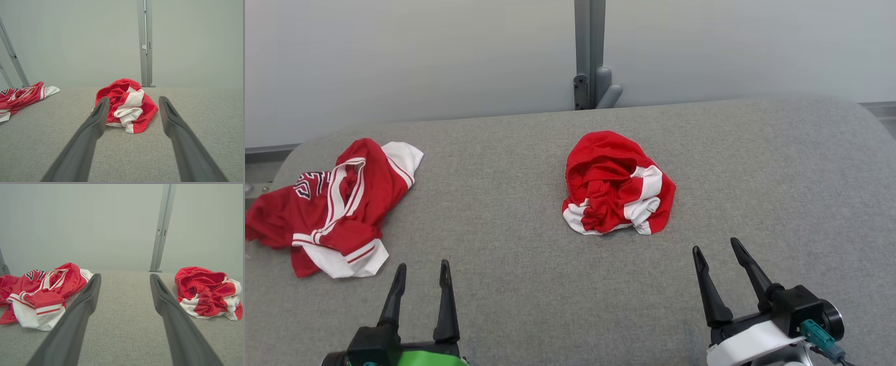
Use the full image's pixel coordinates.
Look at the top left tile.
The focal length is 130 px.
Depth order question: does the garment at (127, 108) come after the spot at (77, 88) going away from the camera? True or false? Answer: False
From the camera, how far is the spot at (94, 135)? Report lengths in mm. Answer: 80
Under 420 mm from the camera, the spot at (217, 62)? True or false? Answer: False
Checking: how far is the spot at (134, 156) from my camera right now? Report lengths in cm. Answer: 23.0
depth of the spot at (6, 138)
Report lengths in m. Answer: 0.326
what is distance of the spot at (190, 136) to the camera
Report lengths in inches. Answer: 2.6
